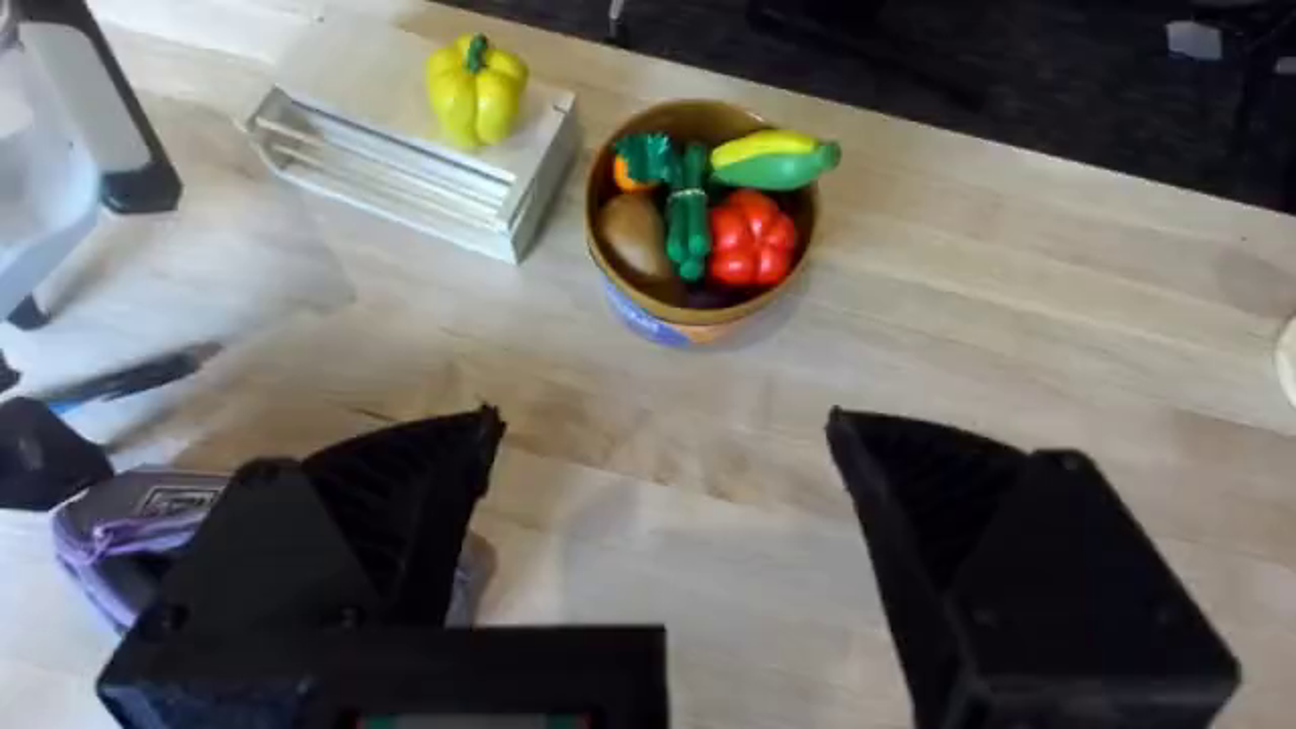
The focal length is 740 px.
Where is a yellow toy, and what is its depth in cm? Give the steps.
Location: (474, 71)
Opposite edges: (430, 92), (521, 92)
Size in pixels = 521 - 430 = 91 px
Real size: about 5.2 cm
Depth = focal length * real size / size in pixels = 740 * 5.2 / 91 = 42.3 cm
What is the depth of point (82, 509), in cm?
37.9
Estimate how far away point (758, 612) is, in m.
0.46
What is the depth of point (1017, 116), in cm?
154.8
